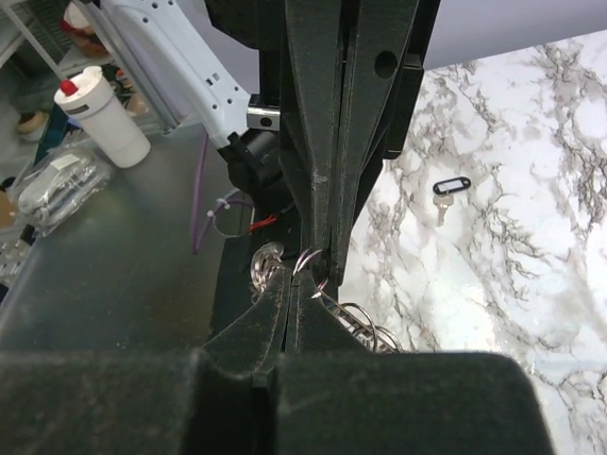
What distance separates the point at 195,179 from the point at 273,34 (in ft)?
1.876

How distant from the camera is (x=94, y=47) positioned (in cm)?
223.7

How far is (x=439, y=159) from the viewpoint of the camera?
57.7cm

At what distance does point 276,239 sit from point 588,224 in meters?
0.371

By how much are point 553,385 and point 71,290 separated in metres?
0.637

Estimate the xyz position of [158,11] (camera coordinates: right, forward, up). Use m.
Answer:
(-0.151, 0.433, 0.226)

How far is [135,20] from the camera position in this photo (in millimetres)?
425

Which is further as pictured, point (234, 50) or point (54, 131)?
point (54, 131)

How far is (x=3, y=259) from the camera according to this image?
28.90 inches

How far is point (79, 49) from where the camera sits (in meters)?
2.386

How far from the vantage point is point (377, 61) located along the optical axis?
148 millimetres

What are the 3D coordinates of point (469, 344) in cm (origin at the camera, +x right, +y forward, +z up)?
(16.7, 41.6, -11.8)

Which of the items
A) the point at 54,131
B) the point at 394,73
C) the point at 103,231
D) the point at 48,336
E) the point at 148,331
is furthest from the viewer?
the point at 54,131

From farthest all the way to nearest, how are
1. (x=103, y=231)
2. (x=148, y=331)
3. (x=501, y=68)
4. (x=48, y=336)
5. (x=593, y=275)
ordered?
(x=103, y=231) > (x=501, y=68) > (x=48, y=336) > (x=148, y=331) > (x=593, y=275)

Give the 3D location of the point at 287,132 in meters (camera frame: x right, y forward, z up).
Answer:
(-0.007, 0.190, 0.043)

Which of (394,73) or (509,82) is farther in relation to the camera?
(509,82)

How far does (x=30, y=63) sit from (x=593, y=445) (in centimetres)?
321.8

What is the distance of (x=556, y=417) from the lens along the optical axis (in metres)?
0.356

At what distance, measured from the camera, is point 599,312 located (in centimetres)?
39.6

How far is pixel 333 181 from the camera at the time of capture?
152mm

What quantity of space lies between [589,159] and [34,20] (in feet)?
9.162

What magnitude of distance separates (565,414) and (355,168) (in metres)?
0.346
